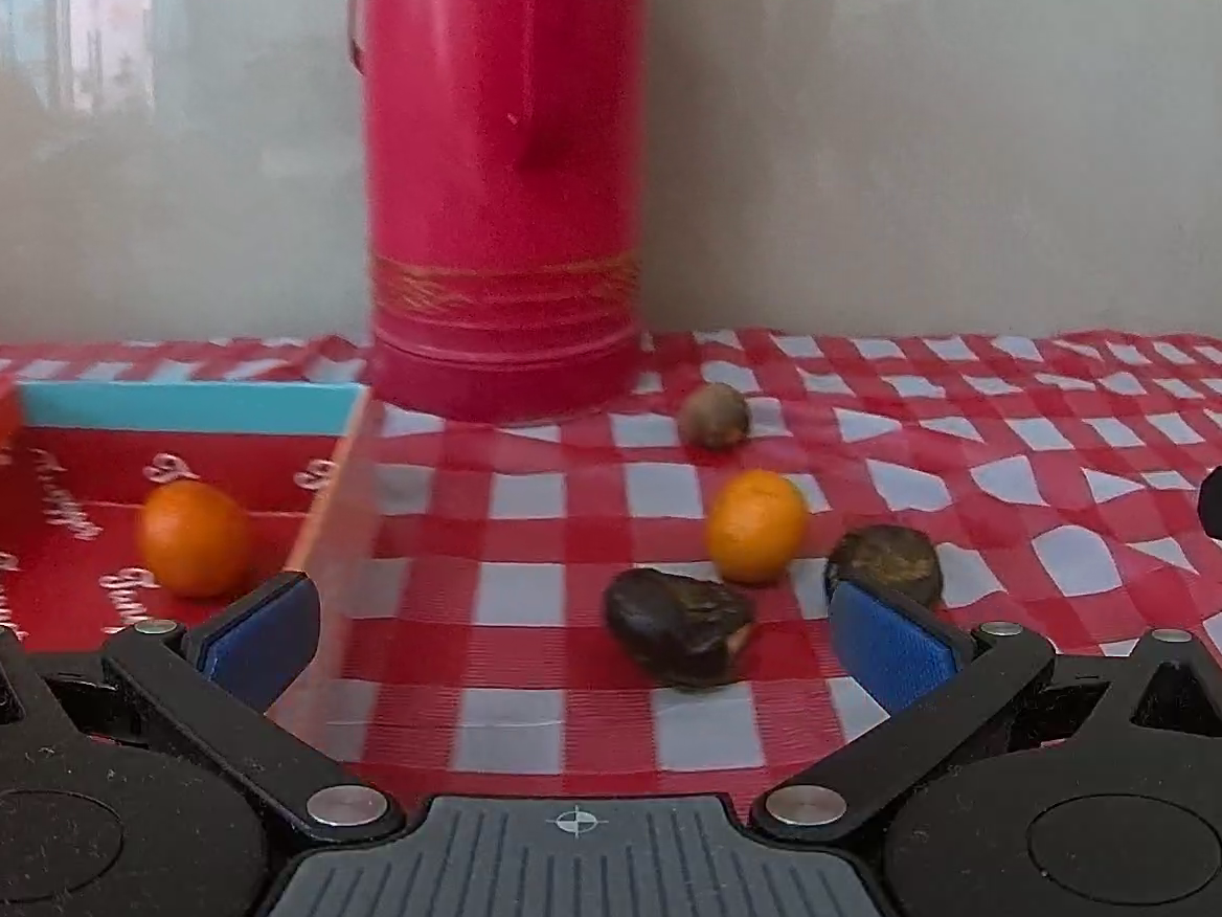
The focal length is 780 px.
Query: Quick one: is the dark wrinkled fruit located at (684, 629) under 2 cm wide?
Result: No.
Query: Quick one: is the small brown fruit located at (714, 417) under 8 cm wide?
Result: Yes.
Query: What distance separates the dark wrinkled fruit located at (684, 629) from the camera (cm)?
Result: 21.2 cm.
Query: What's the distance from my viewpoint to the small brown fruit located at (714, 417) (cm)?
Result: 35.0 cm.
